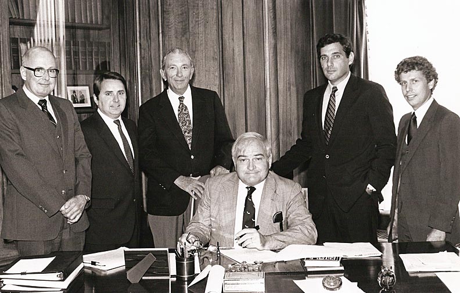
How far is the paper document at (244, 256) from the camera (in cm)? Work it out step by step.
Endpoints: (220, 253), (277, 253)
Real size ≈ 26.6 cm
Size in pixels = 277 − 220 = 57 px
Focal length ≈ 540 px
Depth = focal length × real size / size in pixels = 540 × 26.6 / 57 = 252.0 cm
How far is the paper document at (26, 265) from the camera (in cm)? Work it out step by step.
Endpoints: (2, 273), (55, 257)
Real size ≈ 23.7 cm
Size in pixels = √((55 − 2)² + (273 − 257)²) = 55 px
Depth = focal length × real size / size in pixels = 540 × 23.7 / 55 = 232.7 cm
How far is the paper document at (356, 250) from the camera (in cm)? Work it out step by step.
Endpoints: (324, 246), (375, 246)
Real size ≈ 24.0 cm
Size in pixels = 375 − 324 = 51 px
Depth = focal length × real size / size in pixels = 540 × 24.0 / 51 = 254.1 cm
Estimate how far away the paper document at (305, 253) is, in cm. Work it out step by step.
Endpoints: (276, 257), (342, 252)
Real size ≈ 31.6 cm
Size in pixels = √((342 − 276)² + (257 − 252)²) = 66 px
Depth = focal length × real size / size in pixels = 540 × 31.6 / 66 = 258.5 cm
